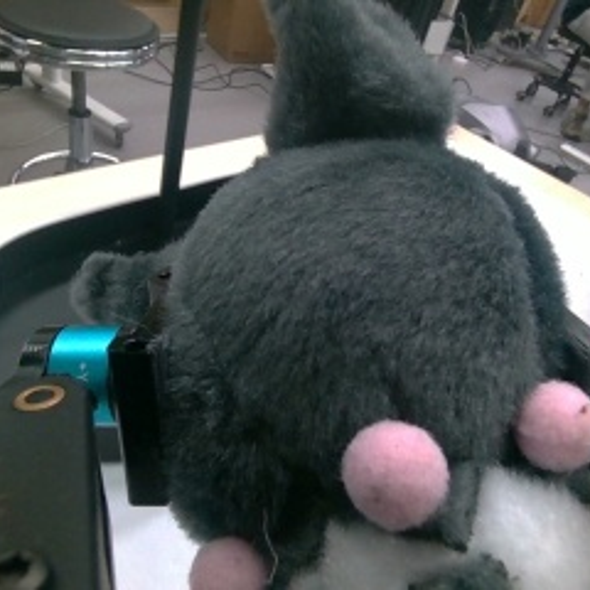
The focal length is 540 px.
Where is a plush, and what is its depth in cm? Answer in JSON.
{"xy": [382, 426], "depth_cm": 6.6}
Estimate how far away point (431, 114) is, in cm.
9.1
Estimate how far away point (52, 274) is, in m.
0.31
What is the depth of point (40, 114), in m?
1.71
